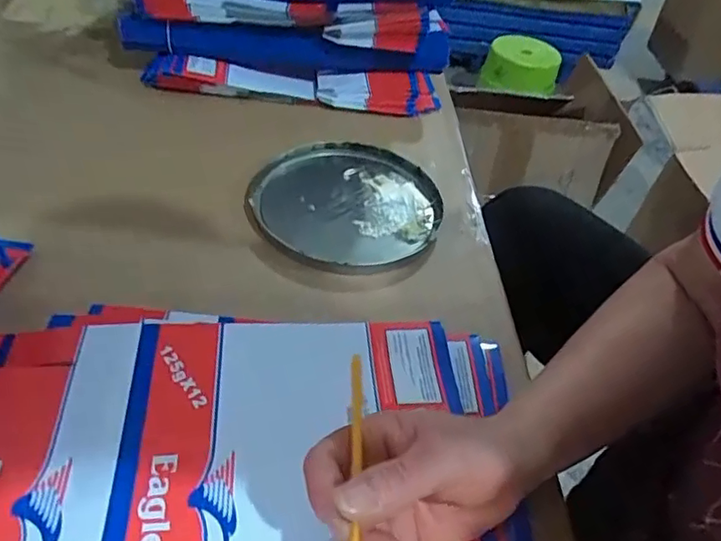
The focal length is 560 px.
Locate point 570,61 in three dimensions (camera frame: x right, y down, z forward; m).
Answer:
(0.792, -0.791, 2.144)

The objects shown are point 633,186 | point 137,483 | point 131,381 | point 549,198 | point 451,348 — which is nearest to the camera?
point 137,483

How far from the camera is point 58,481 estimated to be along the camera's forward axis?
0.995 feet

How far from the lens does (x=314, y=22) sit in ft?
1.95

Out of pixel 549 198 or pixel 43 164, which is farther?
pixel 43 164

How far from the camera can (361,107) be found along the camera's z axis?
631 millimetres

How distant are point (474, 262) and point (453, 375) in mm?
121

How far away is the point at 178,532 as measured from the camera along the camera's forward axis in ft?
0.96

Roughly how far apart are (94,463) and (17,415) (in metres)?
0.06

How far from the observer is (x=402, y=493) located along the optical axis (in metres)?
0.24

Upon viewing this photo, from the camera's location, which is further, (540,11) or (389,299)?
(540,11)

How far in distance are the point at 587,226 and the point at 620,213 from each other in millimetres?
1596

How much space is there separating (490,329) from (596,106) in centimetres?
87.5

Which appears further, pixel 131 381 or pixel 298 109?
pixel 298 109

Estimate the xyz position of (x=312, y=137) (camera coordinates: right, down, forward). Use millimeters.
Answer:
(-56, -155, 662)

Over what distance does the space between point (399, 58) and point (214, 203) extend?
11.88 inches

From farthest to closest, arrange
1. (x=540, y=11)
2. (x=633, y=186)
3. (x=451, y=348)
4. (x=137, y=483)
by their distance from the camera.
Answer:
(x=540, y=11) > (x=633, y=186) > (x=451, y=348) > (x=137, y=483)

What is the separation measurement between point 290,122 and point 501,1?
197.7 centimetres

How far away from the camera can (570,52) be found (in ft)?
7.04

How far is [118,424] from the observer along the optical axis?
0.33 metres

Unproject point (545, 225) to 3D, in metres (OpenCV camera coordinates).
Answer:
(0.181, -0.044, 0.553)

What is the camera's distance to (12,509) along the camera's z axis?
0.952ft

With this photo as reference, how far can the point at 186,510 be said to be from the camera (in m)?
0.30
